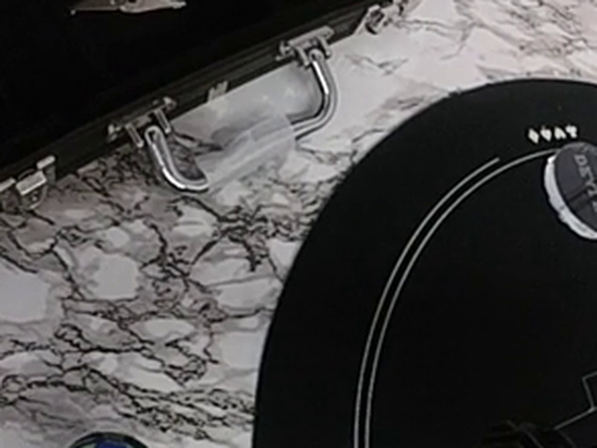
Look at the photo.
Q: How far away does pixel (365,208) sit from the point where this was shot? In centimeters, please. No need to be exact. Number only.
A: 34
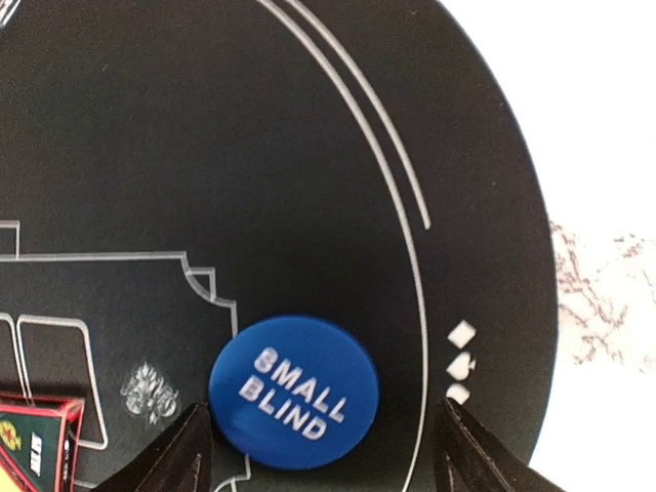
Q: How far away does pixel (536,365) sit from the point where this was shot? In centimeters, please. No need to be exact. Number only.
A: 10
